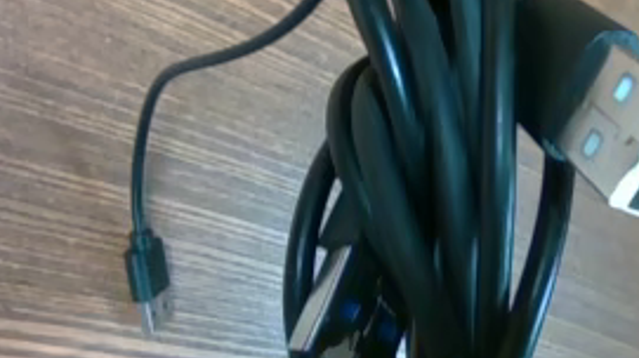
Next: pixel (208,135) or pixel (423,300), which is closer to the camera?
Pixel (423,300).

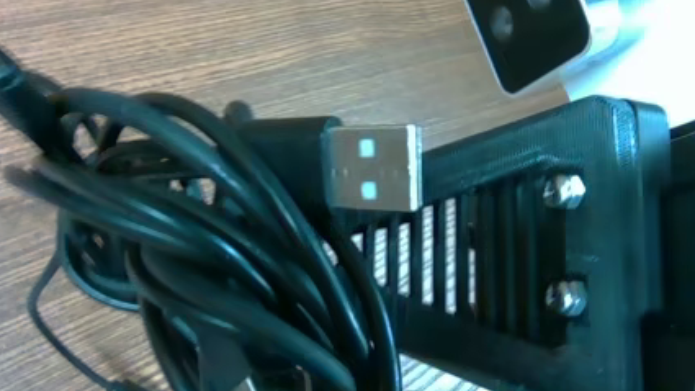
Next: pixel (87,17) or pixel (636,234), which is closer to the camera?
Pixel (636,234).

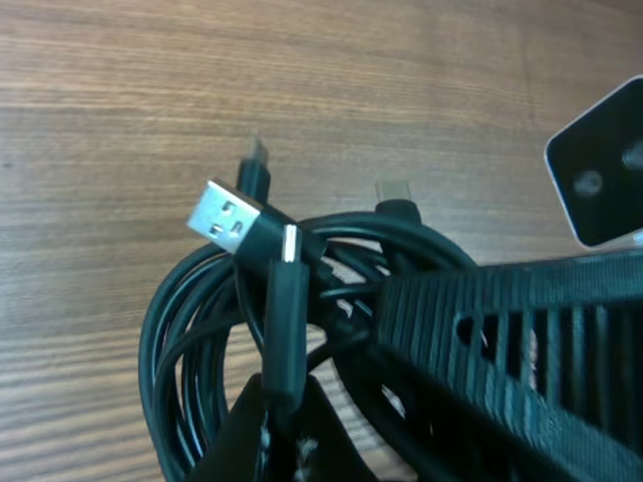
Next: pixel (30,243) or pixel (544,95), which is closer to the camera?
Pixel (30,243).

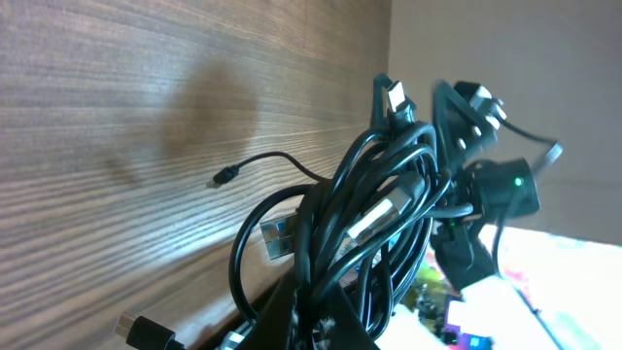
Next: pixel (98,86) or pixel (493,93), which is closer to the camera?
Pixel (98,86).

